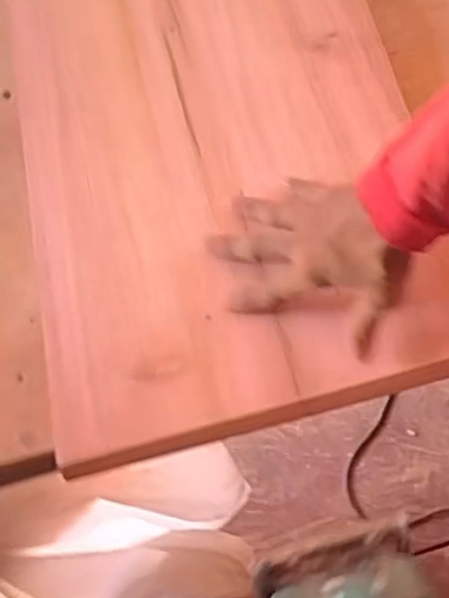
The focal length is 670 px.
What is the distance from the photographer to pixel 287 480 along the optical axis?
4.137ft

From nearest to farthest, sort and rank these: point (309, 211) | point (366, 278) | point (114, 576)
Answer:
point (366, 278) → point (309, 211) → point (114, 576)

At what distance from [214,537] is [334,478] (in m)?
0.444

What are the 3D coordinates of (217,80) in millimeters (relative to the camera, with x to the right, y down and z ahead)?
(-7, -210, 638)

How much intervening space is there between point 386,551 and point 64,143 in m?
0.452

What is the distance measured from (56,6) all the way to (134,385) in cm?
41.3

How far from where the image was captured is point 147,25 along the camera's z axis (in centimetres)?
67.3

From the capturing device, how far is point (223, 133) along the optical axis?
0.613 m

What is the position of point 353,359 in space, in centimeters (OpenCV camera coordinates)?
(9.8, 4.5, 50.5)

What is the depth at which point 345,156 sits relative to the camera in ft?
1.880

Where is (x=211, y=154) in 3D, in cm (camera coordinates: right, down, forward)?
(-1.1, -13.1, 60.5)

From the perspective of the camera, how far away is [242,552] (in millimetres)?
848

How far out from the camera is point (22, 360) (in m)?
0.599

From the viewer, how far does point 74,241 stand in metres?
0.603

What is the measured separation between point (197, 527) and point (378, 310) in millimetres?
578

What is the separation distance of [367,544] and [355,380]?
12.5 centimetres

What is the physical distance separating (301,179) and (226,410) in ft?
0.665

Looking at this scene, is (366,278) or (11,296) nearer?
(366,278)

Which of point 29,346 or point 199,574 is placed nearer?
point 29,346

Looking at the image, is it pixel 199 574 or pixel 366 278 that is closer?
pixel 366 278

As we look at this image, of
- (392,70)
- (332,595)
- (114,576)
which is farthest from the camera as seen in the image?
(114,576)

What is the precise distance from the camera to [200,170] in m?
0.602

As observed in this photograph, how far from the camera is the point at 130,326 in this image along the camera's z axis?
0.563 m
